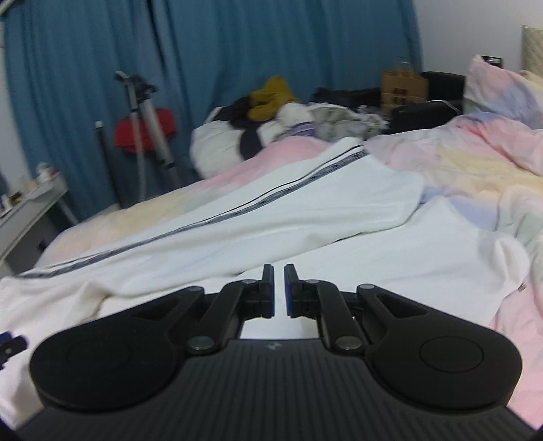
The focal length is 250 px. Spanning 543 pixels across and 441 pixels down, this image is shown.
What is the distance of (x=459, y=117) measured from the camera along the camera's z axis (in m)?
0.706

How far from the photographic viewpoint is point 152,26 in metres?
1.173

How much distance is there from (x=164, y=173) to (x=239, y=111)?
67.8 cm

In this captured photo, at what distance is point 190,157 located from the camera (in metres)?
1.605

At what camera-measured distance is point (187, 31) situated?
1.219m

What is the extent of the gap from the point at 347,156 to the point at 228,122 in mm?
1008

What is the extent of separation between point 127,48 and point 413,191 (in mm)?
1808

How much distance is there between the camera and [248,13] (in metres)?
1.244

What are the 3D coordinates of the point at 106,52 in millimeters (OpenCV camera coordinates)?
(-1147, -1093, 1152)

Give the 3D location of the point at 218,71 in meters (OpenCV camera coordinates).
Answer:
(-0.374, -0.910, 1.397)

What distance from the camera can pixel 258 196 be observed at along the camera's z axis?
49.5 cm

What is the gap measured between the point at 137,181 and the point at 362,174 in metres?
1.618

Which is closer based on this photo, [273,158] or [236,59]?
[273,158]

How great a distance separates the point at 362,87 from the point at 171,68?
133.1 cm

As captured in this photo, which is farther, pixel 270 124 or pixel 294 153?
pixel 270 124

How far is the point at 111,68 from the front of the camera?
1.226 m

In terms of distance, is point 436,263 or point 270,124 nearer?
point 436,263

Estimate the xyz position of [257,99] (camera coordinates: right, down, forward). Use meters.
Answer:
(-0.103, -0.619, 1.263)

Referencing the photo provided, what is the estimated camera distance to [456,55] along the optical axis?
1.200 meters

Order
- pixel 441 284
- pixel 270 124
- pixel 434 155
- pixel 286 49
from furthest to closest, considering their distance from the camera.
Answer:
1. pixel 286 49
2. pixel 270 124
3. pixel 434 155
4. pixel 441 284

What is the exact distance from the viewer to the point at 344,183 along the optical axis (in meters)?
0.469

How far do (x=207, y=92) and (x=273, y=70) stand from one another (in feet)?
1.490

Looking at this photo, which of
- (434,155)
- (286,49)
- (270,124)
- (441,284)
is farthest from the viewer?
(286,49)
